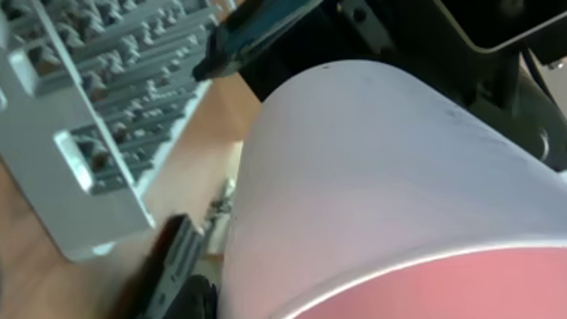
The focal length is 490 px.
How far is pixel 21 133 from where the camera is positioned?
1.207 feet

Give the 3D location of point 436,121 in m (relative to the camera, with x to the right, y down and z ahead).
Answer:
(0.026, -0.007, 0.089)

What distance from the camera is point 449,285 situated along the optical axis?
118 mm

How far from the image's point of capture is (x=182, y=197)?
697mm

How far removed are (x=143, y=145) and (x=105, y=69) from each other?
0.111 metres

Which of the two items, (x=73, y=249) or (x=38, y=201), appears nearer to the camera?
(x=38, y=201)

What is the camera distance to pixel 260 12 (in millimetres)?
152

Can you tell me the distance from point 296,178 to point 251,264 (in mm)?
17

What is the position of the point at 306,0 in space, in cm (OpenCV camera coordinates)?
(0.8, -5.5, 16.6)

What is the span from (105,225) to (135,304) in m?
0.151

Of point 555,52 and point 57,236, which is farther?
point 57,236

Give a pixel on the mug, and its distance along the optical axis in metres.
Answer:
(391, 175), 0.071 metres

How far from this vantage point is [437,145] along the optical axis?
0.079 metres

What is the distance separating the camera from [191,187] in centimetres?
73.2

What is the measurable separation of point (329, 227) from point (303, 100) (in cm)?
5.2

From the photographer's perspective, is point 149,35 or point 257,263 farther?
point 149,35

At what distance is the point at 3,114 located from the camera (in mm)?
359

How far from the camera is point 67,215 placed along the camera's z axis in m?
0.409
